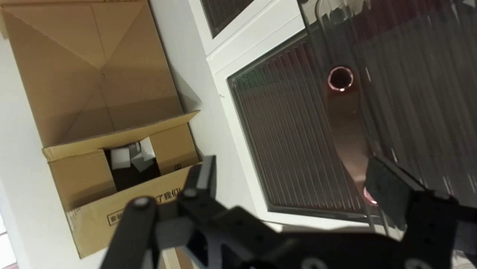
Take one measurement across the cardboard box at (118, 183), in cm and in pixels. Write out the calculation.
True span ≈ 58.0 cm
Edges: (62, 203), (197, 156)
Apparent span = sqrt((197 - 62)^2 + (203 - 156)^2) = 143 px
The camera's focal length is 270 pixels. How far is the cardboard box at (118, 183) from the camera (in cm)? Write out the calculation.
Distance from the camera = focal length * true span / apparent span = 270 * 58.0 / 143 = 109.5 cm
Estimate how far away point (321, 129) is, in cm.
30.7
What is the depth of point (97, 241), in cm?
101.1
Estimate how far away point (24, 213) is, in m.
1.09
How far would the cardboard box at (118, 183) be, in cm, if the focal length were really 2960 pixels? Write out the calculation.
Distance from the camera = focal length * true span / apparent span = 2960 * 58.0 / 143 = 1200.6 cm
